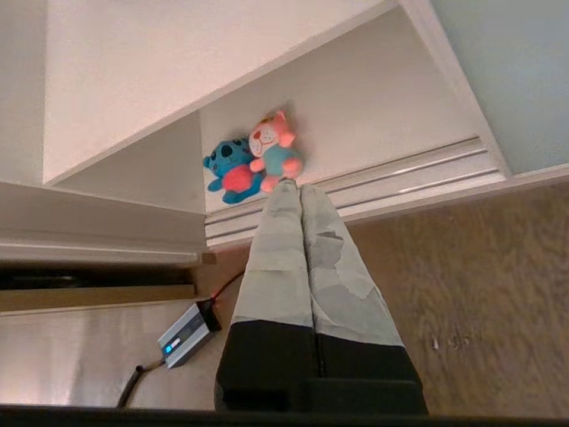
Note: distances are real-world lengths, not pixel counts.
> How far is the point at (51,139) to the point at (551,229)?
0.963 m
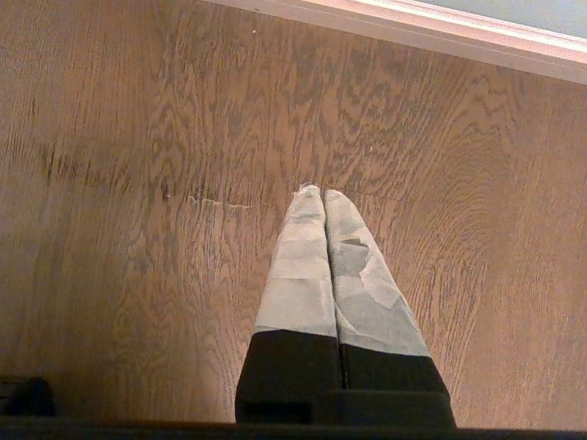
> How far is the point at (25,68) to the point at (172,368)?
0.482 m
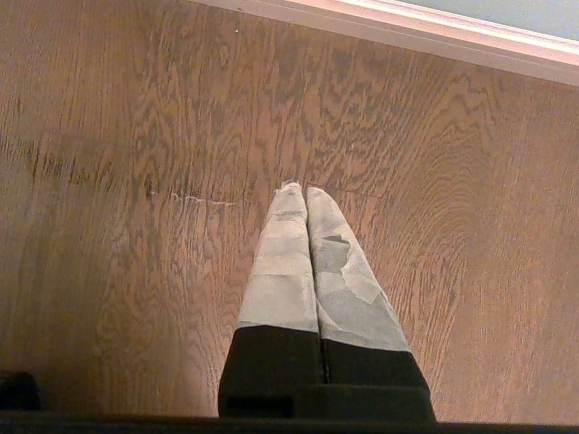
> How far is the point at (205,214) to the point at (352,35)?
0.340 m
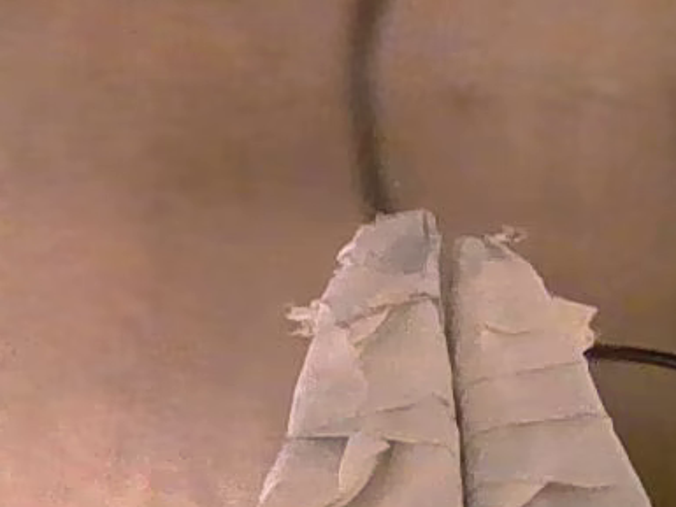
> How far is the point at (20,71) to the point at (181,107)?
0.088 m
